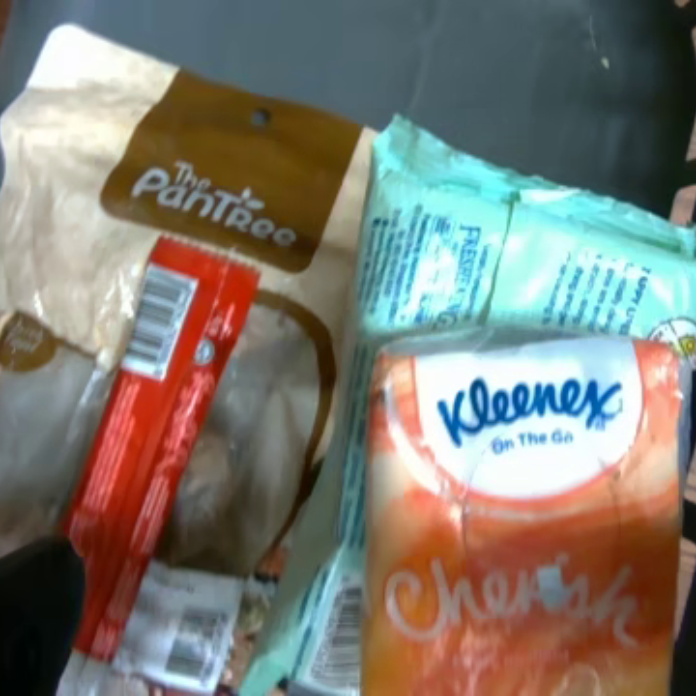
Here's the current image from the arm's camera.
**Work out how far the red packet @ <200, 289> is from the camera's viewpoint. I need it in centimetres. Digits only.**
19

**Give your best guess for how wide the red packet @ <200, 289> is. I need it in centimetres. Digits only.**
3

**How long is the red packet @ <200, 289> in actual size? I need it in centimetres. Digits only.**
12

